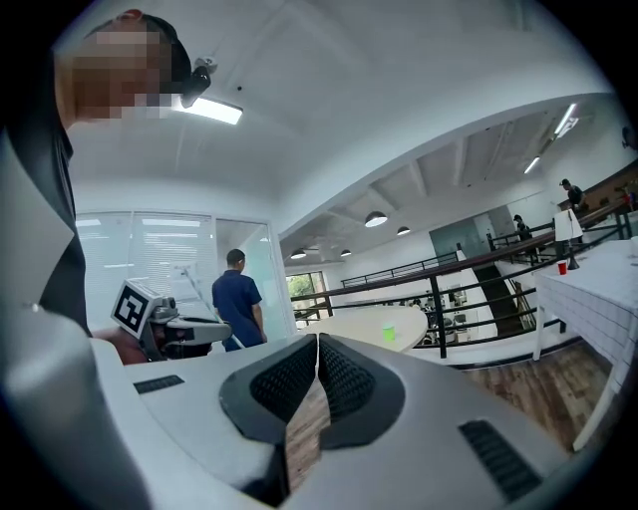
depth from camera for the surface at <347, 210>
5.55 m
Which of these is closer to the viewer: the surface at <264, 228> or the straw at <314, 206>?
This photo doesn't show any straw.
Do you have the cup in sight? Reply YES or NO.
YES
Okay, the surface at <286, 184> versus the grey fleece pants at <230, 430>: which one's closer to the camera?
I can't find the grey fleece pants in this picture.
How far does the surface at <350, 257> lie from the point of view of this shot?
8.57 m
